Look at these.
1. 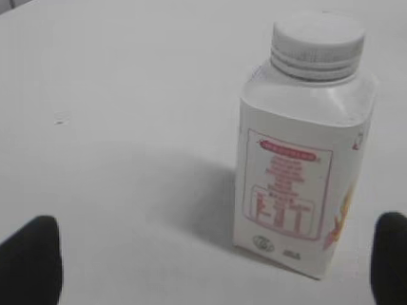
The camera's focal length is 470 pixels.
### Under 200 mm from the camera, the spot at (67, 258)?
No

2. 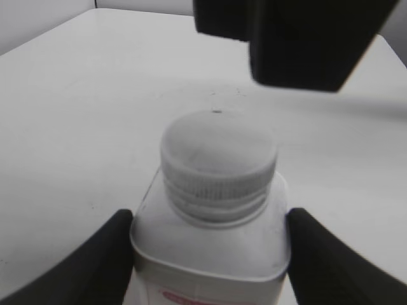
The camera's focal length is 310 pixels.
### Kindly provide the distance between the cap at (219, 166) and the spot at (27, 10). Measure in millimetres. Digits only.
552

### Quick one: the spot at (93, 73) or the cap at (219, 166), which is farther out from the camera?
spot at (93, 73)

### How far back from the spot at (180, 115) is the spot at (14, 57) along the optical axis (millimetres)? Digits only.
105

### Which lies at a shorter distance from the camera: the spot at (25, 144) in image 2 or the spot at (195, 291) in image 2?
spot at (195, 291) in image 2

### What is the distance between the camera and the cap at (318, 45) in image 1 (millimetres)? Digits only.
184

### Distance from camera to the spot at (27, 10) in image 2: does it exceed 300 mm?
Yes

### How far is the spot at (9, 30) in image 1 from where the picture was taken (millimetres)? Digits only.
456

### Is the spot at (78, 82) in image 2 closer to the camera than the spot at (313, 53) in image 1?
No

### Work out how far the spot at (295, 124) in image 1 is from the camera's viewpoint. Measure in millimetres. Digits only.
195

